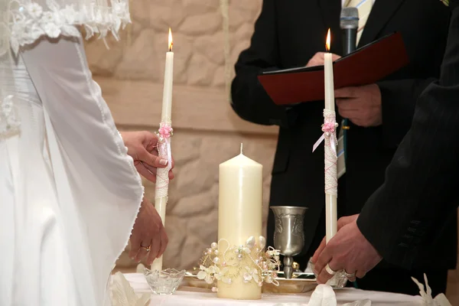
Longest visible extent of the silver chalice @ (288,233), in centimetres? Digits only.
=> 11
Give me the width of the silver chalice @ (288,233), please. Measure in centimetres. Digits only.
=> 5
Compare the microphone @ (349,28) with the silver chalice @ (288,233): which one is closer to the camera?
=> silver chalice
